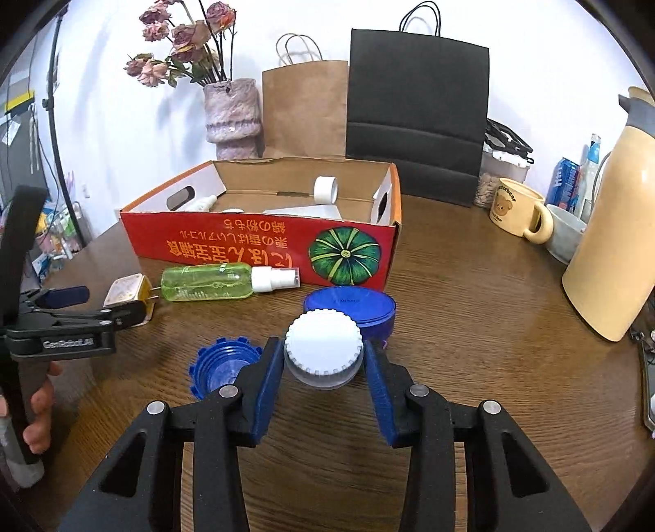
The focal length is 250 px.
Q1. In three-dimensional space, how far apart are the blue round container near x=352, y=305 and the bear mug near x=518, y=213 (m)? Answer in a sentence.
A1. The distance from the blue round container near x=352, y=305 to the bear mug near x=518, y=213 is 0.350 m.

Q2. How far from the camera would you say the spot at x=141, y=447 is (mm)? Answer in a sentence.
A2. The spot at x=141, y=447 appears at a camera distance of 45 mm.

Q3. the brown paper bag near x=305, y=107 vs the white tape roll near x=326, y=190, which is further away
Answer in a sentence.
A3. Of the pair the brown paper bag near x=305, y=107 and the white tape roll near x=326, y=190, the one farther out is the brown paper bag.

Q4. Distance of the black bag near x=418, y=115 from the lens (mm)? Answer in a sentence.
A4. The black bag near x=418, y=115 has a depth from the camera of 347 mm.

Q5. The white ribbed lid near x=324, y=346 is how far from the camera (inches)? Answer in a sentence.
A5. The camera sees the white ribbed lid near x=324, y=346 at a depth of 4.4 in.

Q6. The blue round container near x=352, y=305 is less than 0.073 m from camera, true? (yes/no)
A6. No

